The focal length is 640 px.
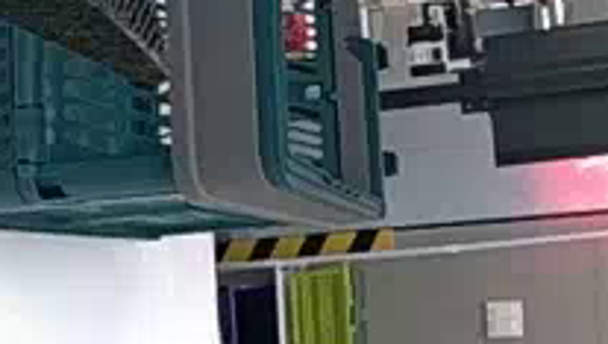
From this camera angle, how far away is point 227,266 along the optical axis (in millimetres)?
2231

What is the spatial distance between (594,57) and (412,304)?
1.15 m

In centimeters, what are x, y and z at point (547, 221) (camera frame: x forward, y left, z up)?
(220.5, -88.5, -17.8)

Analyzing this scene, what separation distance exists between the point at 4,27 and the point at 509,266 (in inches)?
81.25

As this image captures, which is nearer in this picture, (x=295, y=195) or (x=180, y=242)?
(x=295, y=195)

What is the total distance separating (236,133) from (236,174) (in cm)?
2.0

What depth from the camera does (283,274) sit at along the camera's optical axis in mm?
2094

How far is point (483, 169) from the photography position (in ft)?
7.68

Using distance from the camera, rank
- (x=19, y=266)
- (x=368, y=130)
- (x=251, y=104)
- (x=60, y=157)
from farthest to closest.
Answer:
(x=368, y=130) → (x=19, y=266) → (x=60, y=157) → (x=251, y=104)

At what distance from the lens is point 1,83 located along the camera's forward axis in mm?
381

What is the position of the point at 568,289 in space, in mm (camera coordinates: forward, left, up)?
(2119, -935, -414)

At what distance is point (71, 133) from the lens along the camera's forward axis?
1.215 feet

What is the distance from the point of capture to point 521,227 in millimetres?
2230

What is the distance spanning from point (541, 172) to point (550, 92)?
0.84m

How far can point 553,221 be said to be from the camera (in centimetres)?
220.1

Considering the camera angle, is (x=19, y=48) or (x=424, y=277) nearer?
(x=19, y=48)

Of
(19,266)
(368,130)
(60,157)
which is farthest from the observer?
(368,130)

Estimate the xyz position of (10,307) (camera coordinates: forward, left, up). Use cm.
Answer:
(46.7, 19.6, -9.3)

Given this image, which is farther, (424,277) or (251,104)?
(424,277)

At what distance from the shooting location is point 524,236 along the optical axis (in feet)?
7.29

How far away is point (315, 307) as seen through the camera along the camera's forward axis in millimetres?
2050

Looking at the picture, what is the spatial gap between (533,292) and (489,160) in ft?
1.72

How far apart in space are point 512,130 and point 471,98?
0.491ft
